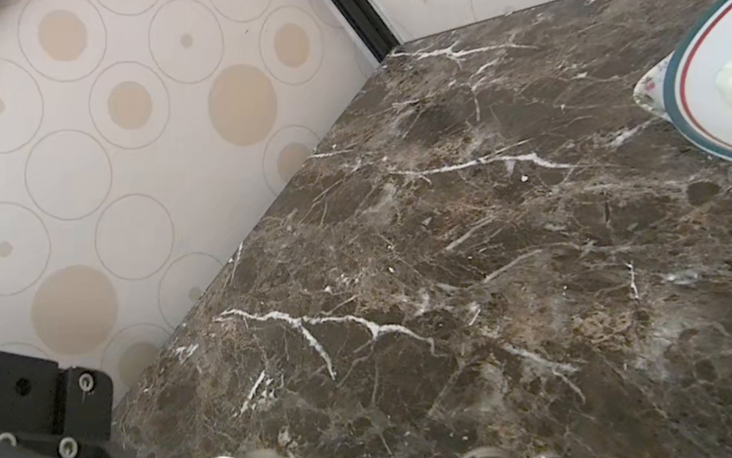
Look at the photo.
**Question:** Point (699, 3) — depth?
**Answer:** approx. 0.485 m

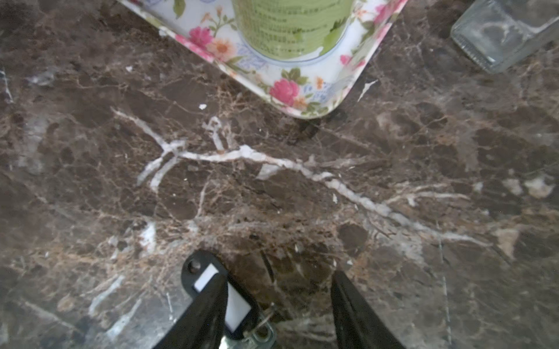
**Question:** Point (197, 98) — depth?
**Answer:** approx. 0.122 m

